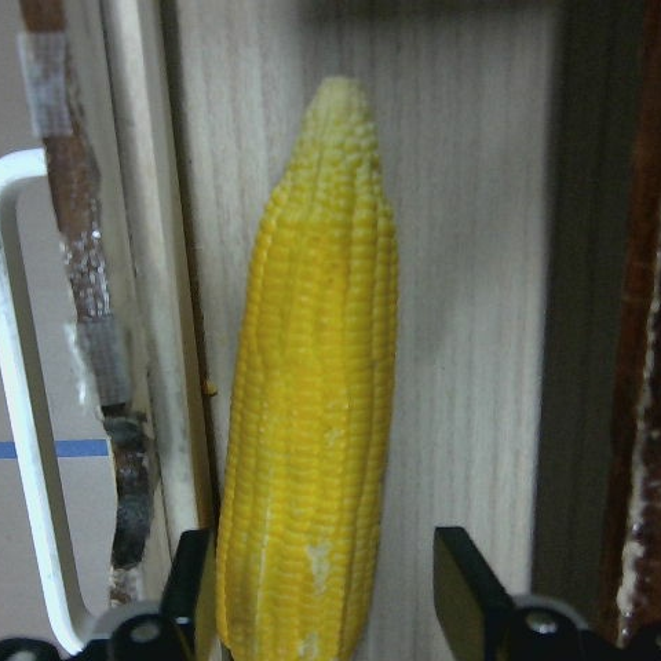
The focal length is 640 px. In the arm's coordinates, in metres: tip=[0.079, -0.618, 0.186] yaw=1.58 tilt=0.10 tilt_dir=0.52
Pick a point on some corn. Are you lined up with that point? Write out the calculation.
Corn: pixel (298, 544)
Going straight down, the gripper lands at: (311, 513)
Error right in the image ≈ -0.004 m
Error up in the image ≈ -0.011 m
Image right, in the arm's axes = (cos(yaw), sin(yaw)) = (cos(1.58), sin(1.58)) = (-0.009, 1.000)
Image up, in the arm's axes = (-sin(yaw), cos(yaw)) = (-1.000, -0.009)
Move = error right × image right + error up × image up = -0.004 × (-0.009, 1.000) + (-0.011) × (-1.000, -0.009) = (0.011, -0.004) m
Target = tip + move = (0.079, -0.618) + (0.011, -0.004) = (0.090, -0.622) m
Distance to move = √(0.011² + (-0.004)²) = 0.012 m
Lined up (within 0.02 m)? 0.012 < 0.02, so yes
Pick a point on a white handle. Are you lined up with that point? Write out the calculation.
White handle: pixel (3, 179)
Going straight down, the gripper lands at: (311, 513)
Error right in the image ≈ -0.081 m
Error up in the image ≈ 0.096 m
Image right, in the arm's axes = (cos(yaw), sin(yaw)) = (cos(1.58), sin(1.58)) = (-0.009, 1.000)
Image up, in the arm's axes = (-sin(yaw), cos(yaw)) = (-1.000, -0.009)
Move = error right × image right + error up × image up = -0.081 × (-0.009, 1.000) + 0.096 × (-1.000, -0.009) = (-0.095, -0.082) m
Target = tip + move = (0.079, -0.618) + (-0.095, -0.082) = (-0.016, -0.700) m
Distance to move = √((-0.095)² + (-0.082)²) = 0.125 m
Lined up (within 0.02 m)? 0.125 ≥ 0.02, so no
